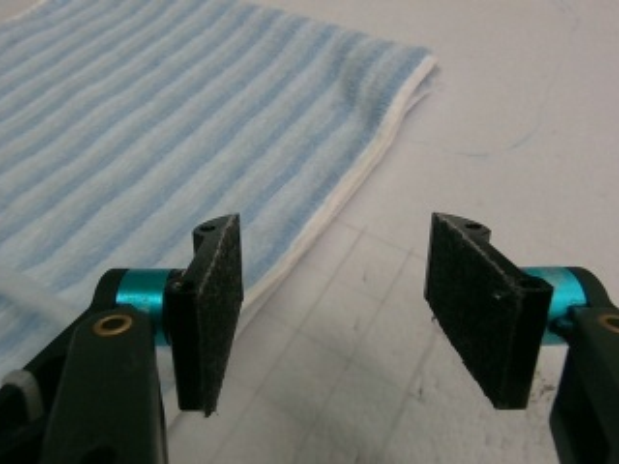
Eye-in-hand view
the spot at pixel [298, 256] range from camera: 160 millimeters
the spot at pixel [414, 169] range from camera: 187 millimeters
the spot at pixel [461, 316] range from camera: 87 millimeters
